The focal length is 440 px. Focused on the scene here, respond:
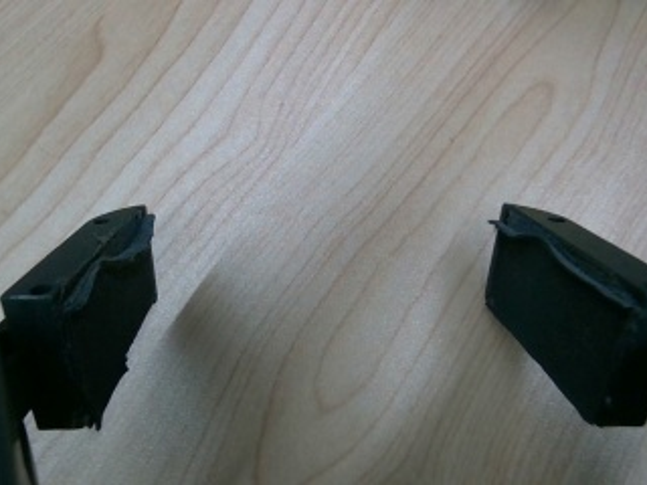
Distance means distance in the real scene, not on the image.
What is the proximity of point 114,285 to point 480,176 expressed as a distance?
91 millimetres

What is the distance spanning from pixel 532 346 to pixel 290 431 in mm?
53

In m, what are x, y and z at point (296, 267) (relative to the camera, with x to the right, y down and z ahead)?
(-0.007, 0.006, 0.109)

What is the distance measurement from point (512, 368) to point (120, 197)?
108 millimetres

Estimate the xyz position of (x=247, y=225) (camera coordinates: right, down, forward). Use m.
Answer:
(-0.020, -0.005, 0.114)

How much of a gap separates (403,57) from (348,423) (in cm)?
10.2

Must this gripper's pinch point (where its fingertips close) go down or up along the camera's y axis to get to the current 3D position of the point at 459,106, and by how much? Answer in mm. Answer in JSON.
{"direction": "up", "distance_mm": 40}

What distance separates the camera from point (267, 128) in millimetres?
124

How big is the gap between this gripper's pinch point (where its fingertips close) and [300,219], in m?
0.011

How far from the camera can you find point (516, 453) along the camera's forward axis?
93 millimetres

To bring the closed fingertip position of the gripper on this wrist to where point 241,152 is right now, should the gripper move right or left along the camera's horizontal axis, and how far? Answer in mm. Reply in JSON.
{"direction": "left", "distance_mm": 25}

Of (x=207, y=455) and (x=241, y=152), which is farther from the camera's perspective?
(x=241, y=152)

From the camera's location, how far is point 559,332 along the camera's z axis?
0.079 m

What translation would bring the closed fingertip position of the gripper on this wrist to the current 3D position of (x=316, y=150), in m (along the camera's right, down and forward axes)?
(-0.004, -0.027, 0.009)

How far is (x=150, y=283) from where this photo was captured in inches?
3.72

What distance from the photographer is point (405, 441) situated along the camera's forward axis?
3.74 inches

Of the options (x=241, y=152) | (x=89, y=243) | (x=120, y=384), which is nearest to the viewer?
(x=89, y=243)

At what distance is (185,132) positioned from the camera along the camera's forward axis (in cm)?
12.5

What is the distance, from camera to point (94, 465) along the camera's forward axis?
0.095 meters

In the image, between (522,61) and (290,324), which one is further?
(522,61)

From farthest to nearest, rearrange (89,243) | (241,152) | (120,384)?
(241,152) → (120,384) → (89,243)

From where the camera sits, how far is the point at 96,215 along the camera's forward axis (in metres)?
0.117

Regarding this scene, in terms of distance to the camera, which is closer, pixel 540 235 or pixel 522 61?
pixel 540 235

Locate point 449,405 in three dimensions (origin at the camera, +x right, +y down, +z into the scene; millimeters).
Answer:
(27, 35, 97)

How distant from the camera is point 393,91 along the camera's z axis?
127 millimetres

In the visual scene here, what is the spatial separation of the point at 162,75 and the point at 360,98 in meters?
0.062

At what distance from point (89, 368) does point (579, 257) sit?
83 millimetres
